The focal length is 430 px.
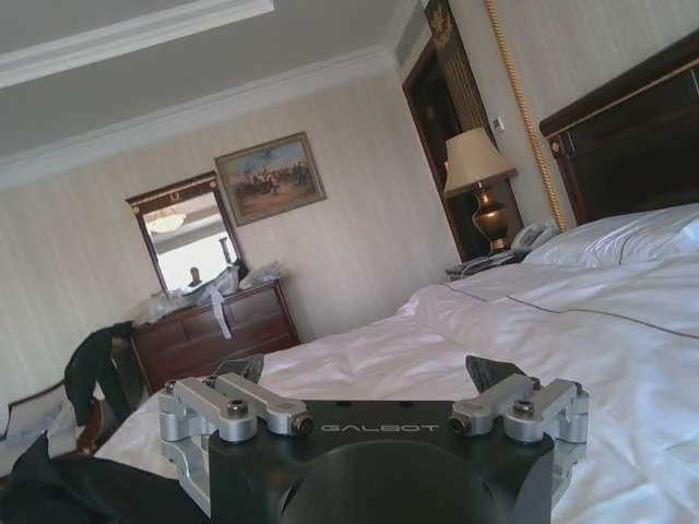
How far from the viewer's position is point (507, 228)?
8.245 ft

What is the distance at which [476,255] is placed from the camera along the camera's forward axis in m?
3.713

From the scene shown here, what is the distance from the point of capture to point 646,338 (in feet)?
1.966

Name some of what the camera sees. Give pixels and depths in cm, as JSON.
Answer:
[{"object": "clothes", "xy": [64, 485], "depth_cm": 36.0}]

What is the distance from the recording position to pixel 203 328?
3131 mm

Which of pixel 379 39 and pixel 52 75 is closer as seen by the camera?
pixel 52 75

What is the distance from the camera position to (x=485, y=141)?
239.7 cm

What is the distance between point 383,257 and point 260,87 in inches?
71.13

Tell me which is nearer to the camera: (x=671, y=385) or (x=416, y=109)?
(x=671, y=385)

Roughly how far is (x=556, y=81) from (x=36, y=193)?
149.40 inches

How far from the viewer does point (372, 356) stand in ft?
4.042

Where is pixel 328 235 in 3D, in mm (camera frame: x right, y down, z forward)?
(-145, -257, 3726)

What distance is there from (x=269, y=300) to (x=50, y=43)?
6.783ft

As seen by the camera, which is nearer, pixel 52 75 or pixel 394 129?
pixel 52 75

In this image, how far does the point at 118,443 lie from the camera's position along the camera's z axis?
1221mm

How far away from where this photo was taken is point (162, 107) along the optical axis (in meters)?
3.485

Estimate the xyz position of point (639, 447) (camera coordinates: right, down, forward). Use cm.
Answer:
(30.7, 19.0, 44.1)

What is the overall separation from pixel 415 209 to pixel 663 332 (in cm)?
327.9
